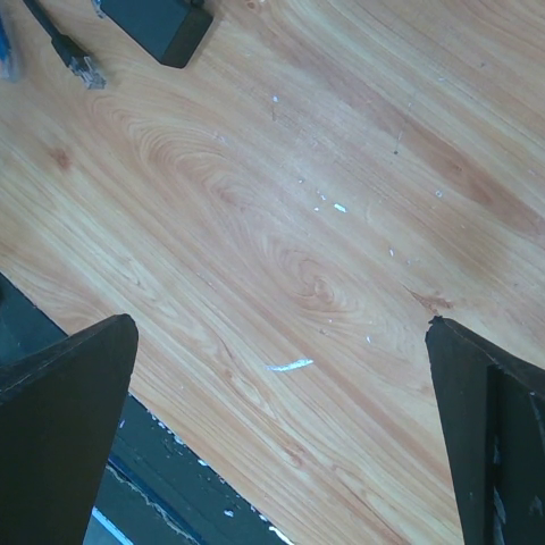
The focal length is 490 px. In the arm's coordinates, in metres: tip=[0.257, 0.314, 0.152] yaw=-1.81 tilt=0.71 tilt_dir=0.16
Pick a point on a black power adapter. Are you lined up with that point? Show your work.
Black power adapter: at (167, 23)
Spot straight below the gripper: (365, 248)
Gap right in the picture: about -0.105 m
Gap up in the picture: about 0.121 m
Picture right, in the arm's axes = (cos(yaw), sin(yaw)) = (cos(-1.81), sin(-1.81)) = (-0.237, -0.972)
Picture up, in the arm's axes = (-sin(yaw), cos(yaw)) = (0.972, -0.237)
Move = gap right * picture right + gap up * picture up = -0.105 * (-0.237, -0.972) + 0.121 * (0.972, -0.237) = (0.142, 0.073) m
New position = tip + move = (0.257, 0.314) + (0.142, 0.073) = (0.399, 0.387) m
Length of the move = sqrt(0.142^2 + 0.073^2) = 0.160 m
Lined up (within 0.02 m)? 0.160 >= 0.02, so no
